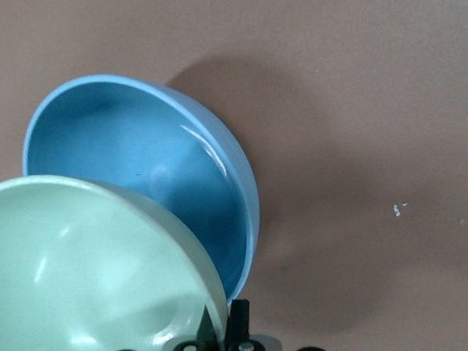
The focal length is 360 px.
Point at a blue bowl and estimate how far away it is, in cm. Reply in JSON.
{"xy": [131, 134], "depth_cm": 20.5}
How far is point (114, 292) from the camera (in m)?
0.195
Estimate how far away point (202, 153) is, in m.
0.204
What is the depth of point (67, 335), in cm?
19.0
